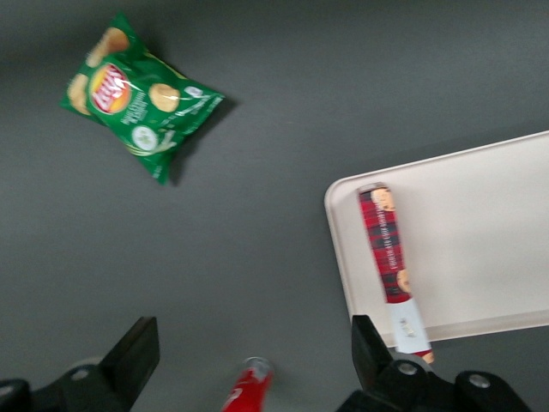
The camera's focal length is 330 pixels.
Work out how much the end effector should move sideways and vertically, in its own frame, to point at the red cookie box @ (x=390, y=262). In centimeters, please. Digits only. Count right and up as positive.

[15.4, -5.2]

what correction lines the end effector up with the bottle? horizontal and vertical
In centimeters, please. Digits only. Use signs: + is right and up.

[-2.6, -25.2]

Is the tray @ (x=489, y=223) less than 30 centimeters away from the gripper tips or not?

no

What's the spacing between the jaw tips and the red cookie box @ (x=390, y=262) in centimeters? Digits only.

29.1

